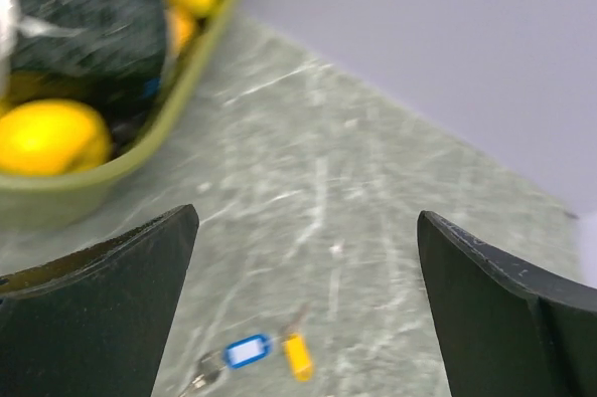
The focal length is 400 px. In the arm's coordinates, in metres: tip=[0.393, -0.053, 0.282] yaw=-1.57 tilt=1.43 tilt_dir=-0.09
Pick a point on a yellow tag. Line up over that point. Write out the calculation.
Yellow tag: pixel (298, 357)
Where the gripper would land: (145, 315)
Offset right in the image: about 0.155 m
Offset up in the image: about -0.025 m
Image right, in the arm's axes = (cos(yaw), sin(yaw)) = (cos(-1.57), sin(-1.57)) = (0.001, -1.000)
Image up, in the arm's axes = (-sin(yaw), cos(yaw)) = (1.000, 0.001)
Move = offset right * image right + offset up * image up = 0.155 * (0.001, -1.000) + (-0.025) * (1.000, 0.001) = (-0.025, -0.155) m
New position = tip + move = (0.393, -0.053) + (-0.025, -0.155) = (0.368, -0.208) m
Length of the move = sqrt((-0.025)^2 + (-0.155)^2) = 0.157 m
Lined up to begin with (within 0.02 m)? 0.157 >= 0.02, so no
